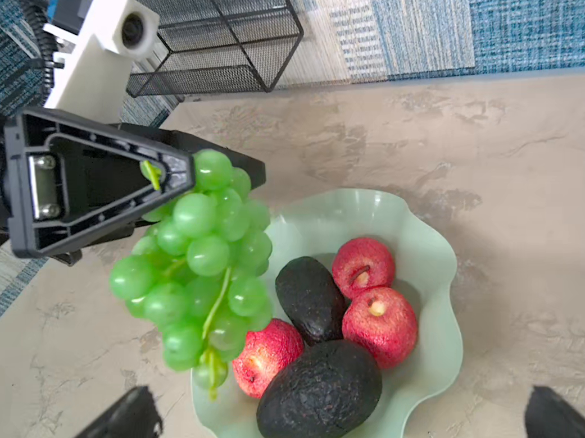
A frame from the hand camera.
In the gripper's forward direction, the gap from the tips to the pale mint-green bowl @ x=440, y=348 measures 4.9 in.
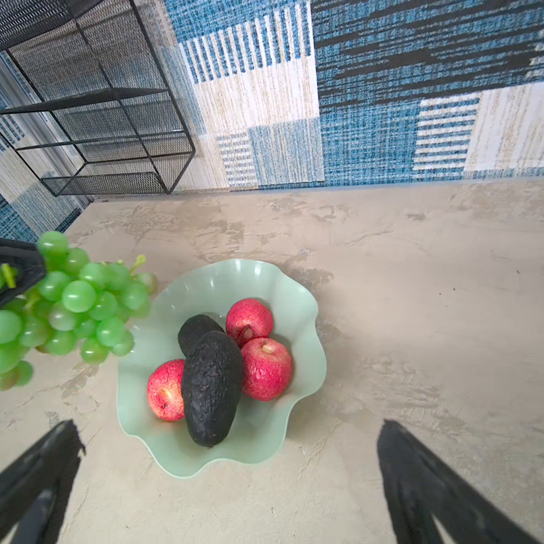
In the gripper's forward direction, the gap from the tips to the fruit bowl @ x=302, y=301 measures 8.4 in.
